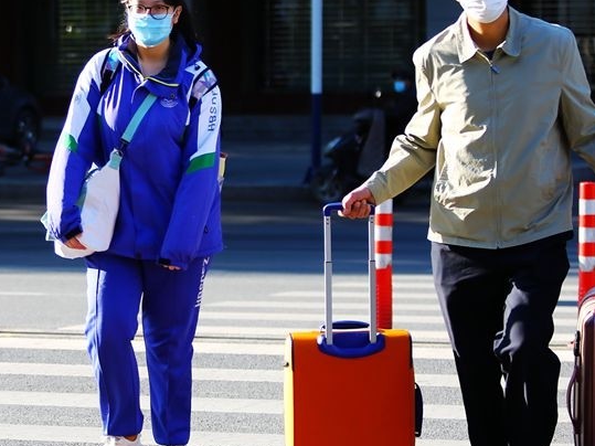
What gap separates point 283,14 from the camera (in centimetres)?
3269

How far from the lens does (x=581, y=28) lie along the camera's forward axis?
30662 millimetres

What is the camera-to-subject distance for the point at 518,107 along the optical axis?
6.21m

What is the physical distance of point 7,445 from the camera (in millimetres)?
7731

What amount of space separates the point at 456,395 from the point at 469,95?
287cm

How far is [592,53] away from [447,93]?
81.1 feet

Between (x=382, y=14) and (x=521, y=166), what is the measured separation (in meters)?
25.9

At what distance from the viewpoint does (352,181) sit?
20337mm

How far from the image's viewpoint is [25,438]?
787 cm

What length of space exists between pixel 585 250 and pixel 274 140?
20.9 metres

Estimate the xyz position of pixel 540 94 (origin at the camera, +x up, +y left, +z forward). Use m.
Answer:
(0.44, -0.82, 6.22)

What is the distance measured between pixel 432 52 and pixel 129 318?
1.50 m

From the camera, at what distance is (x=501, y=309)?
253 inches

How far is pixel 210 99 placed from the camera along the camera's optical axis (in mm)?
6841

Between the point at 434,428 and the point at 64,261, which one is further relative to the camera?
the point at 64,261

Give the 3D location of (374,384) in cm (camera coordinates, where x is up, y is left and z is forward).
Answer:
(-55, -26, 630)

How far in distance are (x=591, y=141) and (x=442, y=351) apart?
13.4ft

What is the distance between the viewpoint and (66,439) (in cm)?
784

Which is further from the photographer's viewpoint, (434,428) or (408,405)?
(434,428)

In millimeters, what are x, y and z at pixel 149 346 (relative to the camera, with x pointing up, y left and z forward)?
(-464, 557, 6957)

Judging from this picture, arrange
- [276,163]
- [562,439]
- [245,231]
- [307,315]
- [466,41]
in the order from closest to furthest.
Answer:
[466,41], [562,439], [307,315], [245,231], [276,163]

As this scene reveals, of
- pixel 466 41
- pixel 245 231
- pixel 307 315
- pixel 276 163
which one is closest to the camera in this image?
pixel 466 41

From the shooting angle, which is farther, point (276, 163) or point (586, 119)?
point (276, 163)
